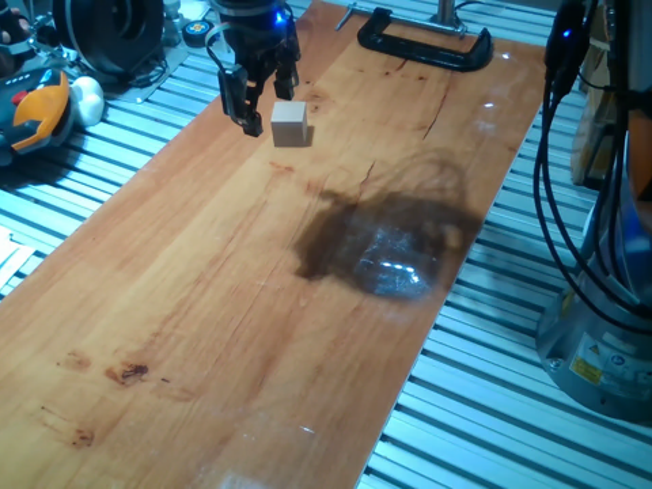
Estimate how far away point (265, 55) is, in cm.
76.8
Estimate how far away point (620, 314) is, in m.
0.675
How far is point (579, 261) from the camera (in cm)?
73.1
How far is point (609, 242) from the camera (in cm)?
69.2
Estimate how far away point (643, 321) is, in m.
0.663
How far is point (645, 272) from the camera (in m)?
0.661
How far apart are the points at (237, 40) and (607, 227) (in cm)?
47.4
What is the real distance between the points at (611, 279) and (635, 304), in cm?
3.6
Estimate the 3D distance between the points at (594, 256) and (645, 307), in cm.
7.9
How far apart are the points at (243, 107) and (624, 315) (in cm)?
49.6
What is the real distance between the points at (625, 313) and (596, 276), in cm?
5.0
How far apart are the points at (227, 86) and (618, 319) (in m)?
0.517
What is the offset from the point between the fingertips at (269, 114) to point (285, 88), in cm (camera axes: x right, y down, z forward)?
2.1, -3.8, 1.4
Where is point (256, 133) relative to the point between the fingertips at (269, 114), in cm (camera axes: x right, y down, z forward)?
-1.3, 3.2, -3.5
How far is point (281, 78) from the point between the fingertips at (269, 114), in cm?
5.3
